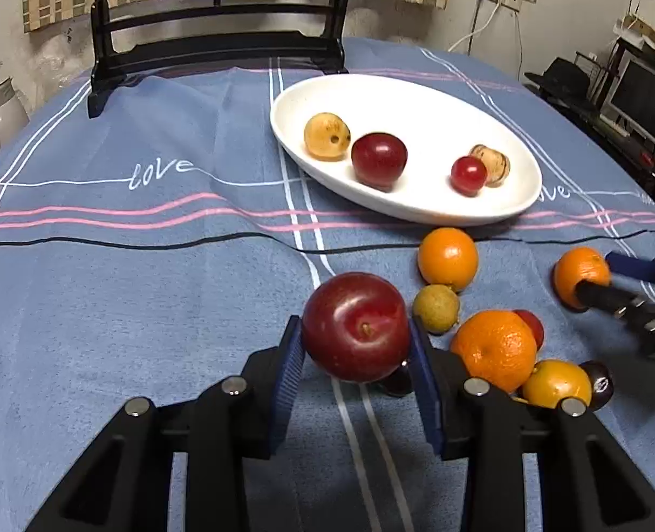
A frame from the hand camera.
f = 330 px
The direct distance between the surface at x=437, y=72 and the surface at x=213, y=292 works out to twenty inches.
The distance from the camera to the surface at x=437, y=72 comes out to eighteen inches.
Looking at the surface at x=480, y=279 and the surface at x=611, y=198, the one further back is the surface at x=611, y=198.
